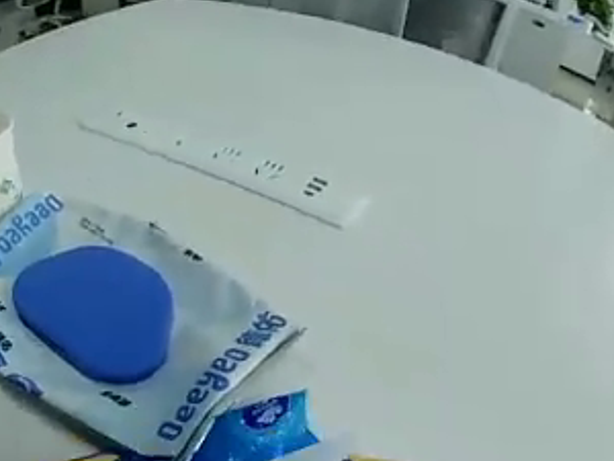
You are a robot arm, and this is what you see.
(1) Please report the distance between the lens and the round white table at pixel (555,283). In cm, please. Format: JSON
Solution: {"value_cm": 31.6}
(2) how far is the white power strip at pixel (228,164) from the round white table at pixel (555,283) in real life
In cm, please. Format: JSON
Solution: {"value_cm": 29.6}
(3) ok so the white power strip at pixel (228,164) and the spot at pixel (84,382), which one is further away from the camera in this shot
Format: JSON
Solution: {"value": "white power strip at pixel (228,164)"}
